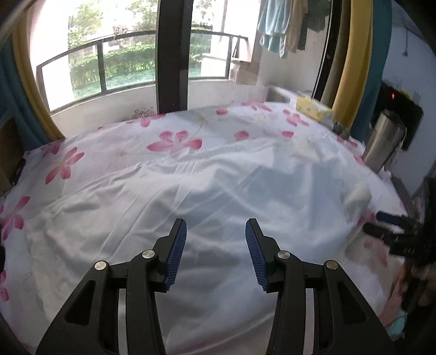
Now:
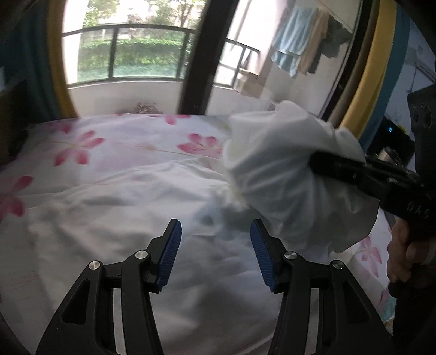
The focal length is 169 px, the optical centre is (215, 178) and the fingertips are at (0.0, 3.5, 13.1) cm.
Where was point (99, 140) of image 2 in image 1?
[81, 155]
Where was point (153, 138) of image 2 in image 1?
[126, 143]
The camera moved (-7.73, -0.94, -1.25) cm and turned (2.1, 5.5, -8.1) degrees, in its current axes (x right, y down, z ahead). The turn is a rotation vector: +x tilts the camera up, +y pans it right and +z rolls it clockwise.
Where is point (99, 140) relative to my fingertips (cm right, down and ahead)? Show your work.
Same point in image 1: (81, 155)
Lens distortion: too large to triangulate
Depth by eye ≈ 24.7 cm
Right of the camera ≈ -21.1 cm
Down from the camera ≈ -6.9 cm
Offset = (right, down, depth) - fingertips = (-21.1, -6.9, 24.7) - (0.0, 3.5, 13.1) = (-21.1, -10.4, 11.6) cm
Would closing now pinch that exact spot? no
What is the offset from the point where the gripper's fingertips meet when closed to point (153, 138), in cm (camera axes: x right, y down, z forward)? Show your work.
Same point in image 1: (126, 143)
Lens distortion: too large to triangulate
Depth by eye ≈ 29.5 cm
Right of the camera ≈ -11.7 cm
Down from the camera ≈ -7.6 cm
Offset = (right, down, depth) - fingertips = (-11.7, -7.6, 29.5) - (0.0, 3.5, 13.1) = (-11.7, -11.1, 16.4) cm
Would closing now pinch that exact spot? no
